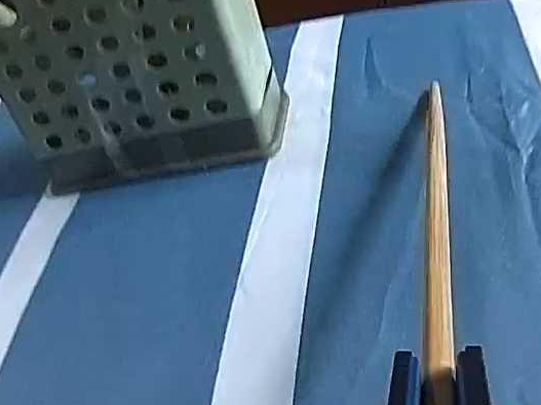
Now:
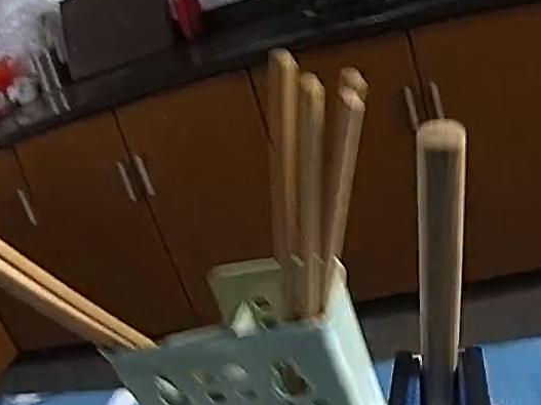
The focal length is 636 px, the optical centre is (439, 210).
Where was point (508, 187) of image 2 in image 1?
out of view
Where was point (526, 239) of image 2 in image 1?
hidden
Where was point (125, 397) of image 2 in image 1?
out of view
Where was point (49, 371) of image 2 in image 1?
out of view
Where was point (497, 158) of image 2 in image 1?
out of view
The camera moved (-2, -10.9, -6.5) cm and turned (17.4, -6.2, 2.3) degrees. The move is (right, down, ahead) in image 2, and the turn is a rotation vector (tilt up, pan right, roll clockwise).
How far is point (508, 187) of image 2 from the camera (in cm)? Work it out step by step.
Same point in image 1: out of view, so can't triangulate
Depth ≈ 152.1 cm
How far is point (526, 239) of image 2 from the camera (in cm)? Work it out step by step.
Same point in image 1: hidden, so can't triangulate
Depth ≈ 158.4 cm
